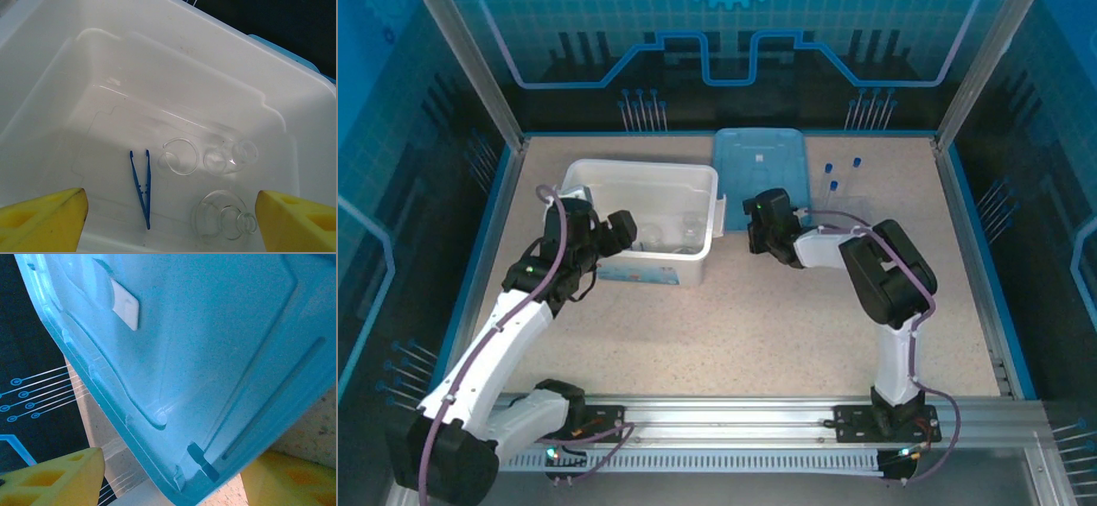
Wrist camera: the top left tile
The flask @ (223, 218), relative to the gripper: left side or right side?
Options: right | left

right

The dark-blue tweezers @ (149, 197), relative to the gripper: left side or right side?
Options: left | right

left

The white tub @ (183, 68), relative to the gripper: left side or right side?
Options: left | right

right

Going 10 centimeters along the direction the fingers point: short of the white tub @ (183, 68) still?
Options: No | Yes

Yes

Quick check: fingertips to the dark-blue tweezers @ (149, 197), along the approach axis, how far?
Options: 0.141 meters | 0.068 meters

0.141 meters

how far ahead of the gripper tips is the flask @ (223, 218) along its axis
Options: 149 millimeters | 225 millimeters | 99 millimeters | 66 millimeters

149 millimeters

